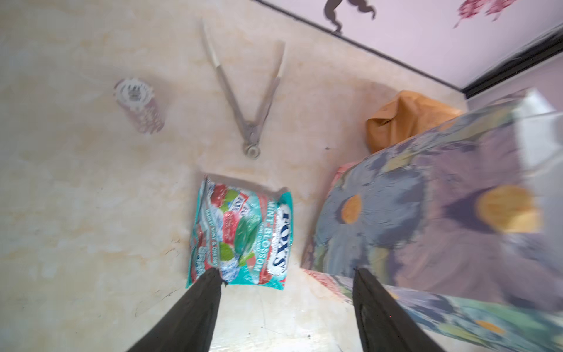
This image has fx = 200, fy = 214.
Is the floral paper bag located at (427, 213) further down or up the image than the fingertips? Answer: up
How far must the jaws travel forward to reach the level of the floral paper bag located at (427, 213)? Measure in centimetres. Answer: 6.3 centimetres
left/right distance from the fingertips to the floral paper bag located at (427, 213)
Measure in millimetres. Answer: right: 116 millimetres
